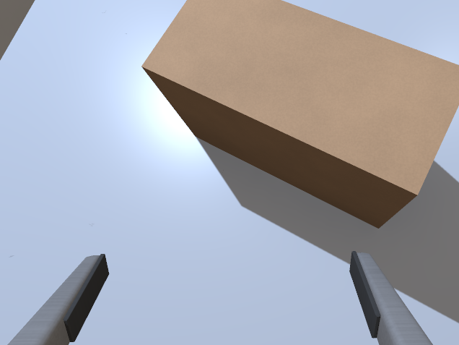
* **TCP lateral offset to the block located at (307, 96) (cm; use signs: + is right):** 3.1
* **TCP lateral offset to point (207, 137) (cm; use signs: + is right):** -1.8
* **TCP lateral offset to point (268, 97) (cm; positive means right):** 1.5
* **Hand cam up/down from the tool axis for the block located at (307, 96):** up
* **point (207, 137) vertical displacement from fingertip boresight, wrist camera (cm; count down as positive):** -1.2
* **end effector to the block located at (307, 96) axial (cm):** 3.4
